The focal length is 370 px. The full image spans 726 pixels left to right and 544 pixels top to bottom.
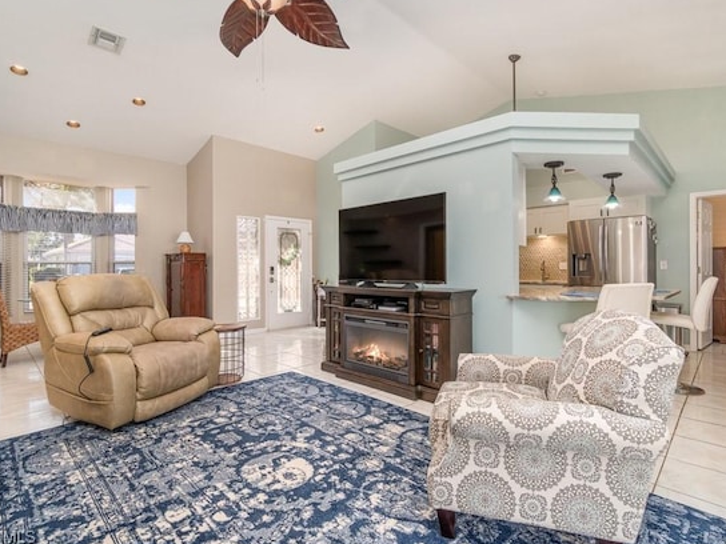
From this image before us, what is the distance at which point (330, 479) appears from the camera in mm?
2013

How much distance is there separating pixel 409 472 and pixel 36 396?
133 inches

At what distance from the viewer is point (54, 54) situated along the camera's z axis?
12.9 ft

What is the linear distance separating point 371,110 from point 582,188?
354cm

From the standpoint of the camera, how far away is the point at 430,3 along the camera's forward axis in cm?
356

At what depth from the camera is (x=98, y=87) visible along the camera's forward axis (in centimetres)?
450

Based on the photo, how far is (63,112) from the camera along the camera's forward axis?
192 inches

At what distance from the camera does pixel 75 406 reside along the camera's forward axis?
2688mm

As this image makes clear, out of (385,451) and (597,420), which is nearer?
(597,420)

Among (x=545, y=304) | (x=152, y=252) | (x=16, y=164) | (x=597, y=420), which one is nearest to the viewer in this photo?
(x=597, y=420)

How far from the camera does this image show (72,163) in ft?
18.4

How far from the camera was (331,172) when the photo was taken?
7008mm

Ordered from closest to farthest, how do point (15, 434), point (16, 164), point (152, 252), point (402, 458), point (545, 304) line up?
point (402, 458) < point (15, 434) < point (545, 304) < point (16, 164) < point (152, 252)

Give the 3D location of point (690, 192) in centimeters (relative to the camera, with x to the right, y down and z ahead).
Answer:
(433, -105, 485)

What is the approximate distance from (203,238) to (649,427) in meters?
6.26

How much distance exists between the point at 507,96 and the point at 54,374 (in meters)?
6.37

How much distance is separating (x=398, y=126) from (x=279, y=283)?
3.49 m

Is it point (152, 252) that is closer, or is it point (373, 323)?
point (373, 323)

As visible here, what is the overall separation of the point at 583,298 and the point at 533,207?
3.96m

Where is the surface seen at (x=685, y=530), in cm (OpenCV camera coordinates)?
(139, 111, 160)

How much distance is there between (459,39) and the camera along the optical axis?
13.6ft

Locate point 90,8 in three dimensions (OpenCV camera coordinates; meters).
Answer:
(-2.52, -2.44, 3.48)

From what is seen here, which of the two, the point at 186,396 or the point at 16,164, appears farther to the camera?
the point at 16,164
